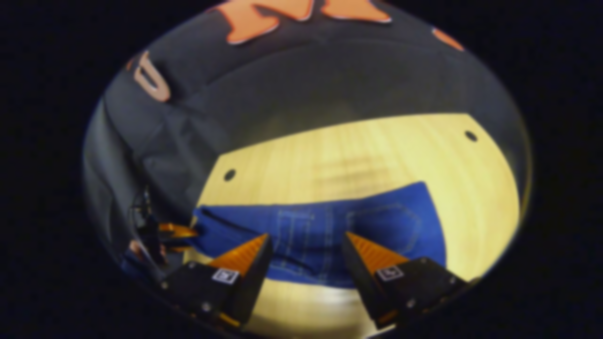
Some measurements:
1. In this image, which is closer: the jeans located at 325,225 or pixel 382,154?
the jeans located at 325,225
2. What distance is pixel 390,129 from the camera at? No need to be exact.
around 408mm
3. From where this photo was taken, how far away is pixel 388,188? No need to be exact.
around 304mm
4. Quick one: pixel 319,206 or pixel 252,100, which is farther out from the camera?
pixel 252,100
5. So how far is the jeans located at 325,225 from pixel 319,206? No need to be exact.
around 51mm
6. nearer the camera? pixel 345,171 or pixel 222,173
pixel 345,171
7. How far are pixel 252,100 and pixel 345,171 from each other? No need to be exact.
around 337mm
